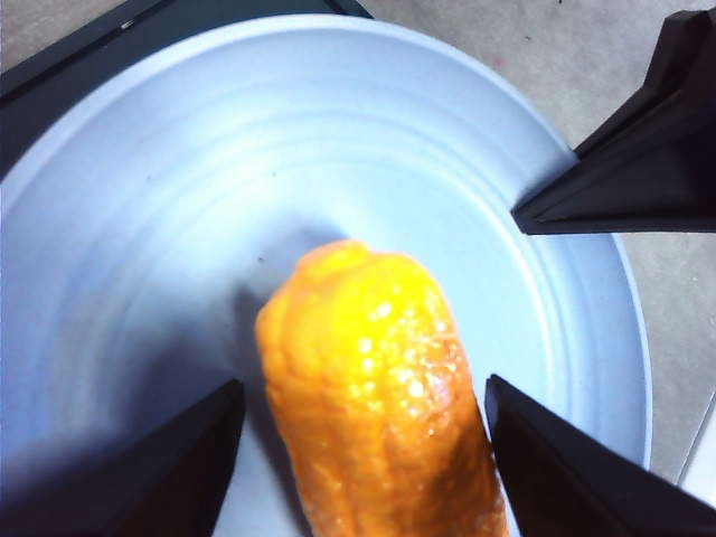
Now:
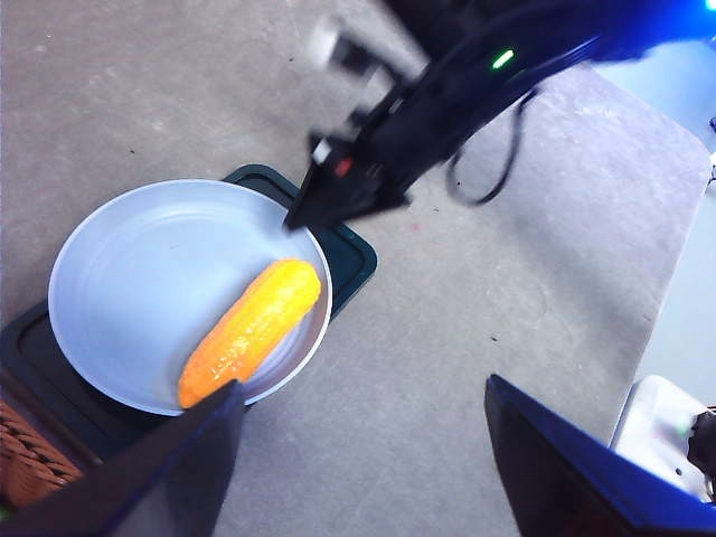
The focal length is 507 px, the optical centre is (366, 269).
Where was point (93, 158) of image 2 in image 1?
out of view
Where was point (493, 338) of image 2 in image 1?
hidden
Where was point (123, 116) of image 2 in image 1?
out of view
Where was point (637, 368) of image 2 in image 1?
out of view
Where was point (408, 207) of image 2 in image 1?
[490, 28]
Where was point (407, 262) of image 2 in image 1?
hidden
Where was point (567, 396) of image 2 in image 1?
[676, 318]
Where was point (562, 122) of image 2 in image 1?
out of view
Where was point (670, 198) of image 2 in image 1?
out of view
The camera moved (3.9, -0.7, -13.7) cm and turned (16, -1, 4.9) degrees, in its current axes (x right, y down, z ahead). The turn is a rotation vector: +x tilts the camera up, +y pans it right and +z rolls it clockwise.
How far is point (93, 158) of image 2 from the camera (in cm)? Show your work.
In image 1: out of view, so can't triangulate
Depth by eye ≈ 45.9 cm
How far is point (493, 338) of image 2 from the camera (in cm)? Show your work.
In image 1: hidden, so can't triangulate
Depth by eye ≈ 46.8 cm
